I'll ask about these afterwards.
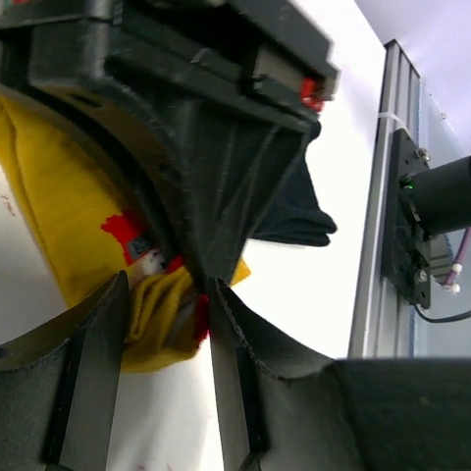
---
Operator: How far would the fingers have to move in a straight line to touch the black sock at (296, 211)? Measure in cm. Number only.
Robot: 11.3
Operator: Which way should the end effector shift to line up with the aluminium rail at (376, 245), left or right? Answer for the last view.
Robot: right
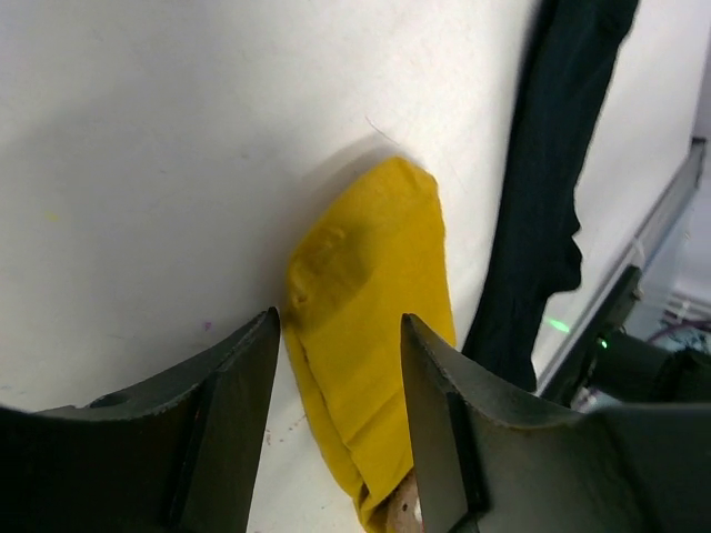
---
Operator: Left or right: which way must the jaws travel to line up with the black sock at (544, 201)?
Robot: right
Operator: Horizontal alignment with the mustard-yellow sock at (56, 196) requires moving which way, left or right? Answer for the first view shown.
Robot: left
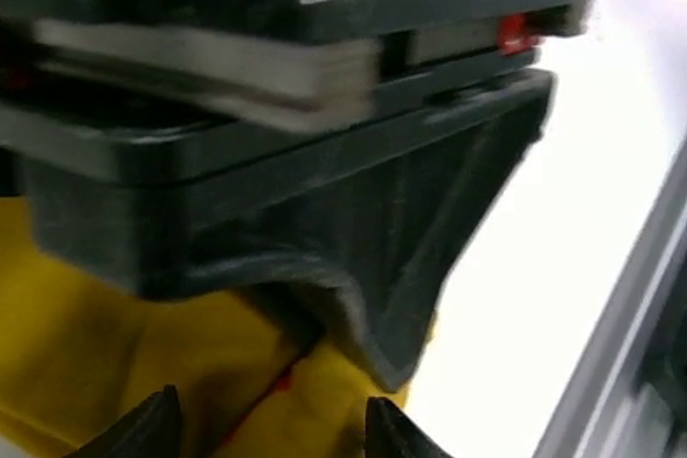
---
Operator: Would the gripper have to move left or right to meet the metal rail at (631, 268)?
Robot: right
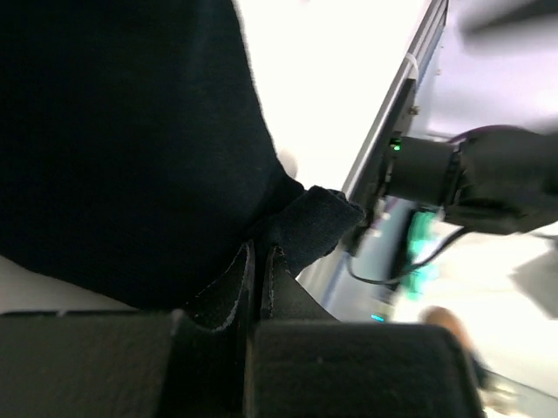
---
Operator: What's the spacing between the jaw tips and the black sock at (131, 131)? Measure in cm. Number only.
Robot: 7.8
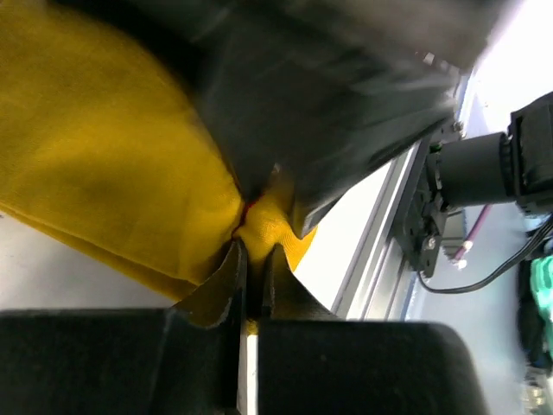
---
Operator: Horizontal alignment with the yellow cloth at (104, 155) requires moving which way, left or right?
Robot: left
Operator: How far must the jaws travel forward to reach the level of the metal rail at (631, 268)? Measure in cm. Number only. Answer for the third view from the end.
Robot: 12.1
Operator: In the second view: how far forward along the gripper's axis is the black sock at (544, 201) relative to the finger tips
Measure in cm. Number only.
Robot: 10.5
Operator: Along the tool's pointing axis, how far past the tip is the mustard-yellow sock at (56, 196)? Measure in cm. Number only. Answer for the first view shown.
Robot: 2.4
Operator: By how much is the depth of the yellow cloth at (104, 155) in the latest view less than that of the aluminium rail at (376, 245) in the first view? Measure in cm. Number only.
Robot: 20.6
